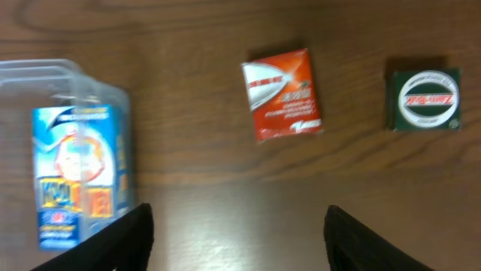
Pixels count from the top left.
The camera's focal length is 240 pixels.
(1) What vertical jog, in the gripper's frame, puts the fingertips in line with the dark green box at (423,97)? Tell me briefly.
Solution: Go 4mm up.
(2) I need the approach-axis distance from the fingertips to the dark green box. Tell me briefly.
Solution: Approx. 166mm.
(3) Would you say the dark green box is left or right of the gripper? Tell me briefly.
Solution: Easy: right.
